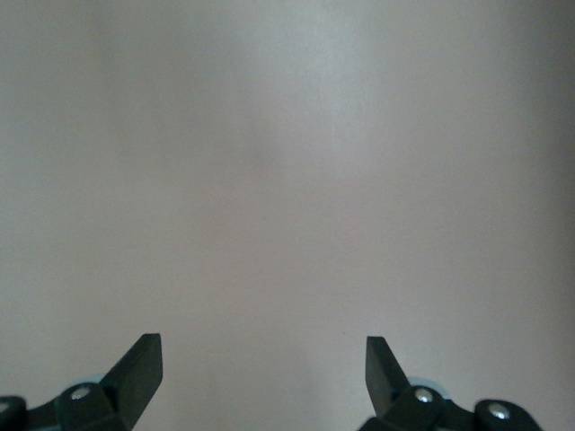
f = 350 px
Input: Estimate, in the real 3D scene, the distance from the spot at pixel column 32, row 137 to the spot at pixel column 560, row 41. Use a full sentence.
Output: The spot at pixel column 32, row 137 and the spot at pixel column 560, row 41 sit about 596 mm from each other.
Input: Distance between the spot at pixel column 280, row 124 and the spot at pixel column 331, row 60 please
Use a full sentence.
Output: The 3D distance between the spot at pixel column 280, row 124 and the spot at pixel column 331, row 60 comes to 90 mm.
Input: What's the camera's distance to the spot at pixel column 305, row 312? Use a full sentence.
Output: The spot at pixel column 305, row 312 is at a depth of 379 mm.
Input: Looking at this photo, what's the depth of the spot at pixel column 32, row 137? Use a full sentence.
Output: The camera sees the spot at pixel column 32, row 137 at a depth of 397 mm.
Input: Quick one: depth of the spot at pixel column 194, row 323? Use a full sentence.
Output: The camera is separated from the spot at pixel column 194, row 323 by 385 mm.
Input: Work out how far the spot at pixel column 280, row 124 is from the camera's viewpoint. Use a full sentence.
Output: The spot at pixel column 280, row 124 is at a depth of 384 mm.
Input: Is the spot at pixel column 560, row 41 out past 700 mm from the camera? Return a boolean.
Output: False
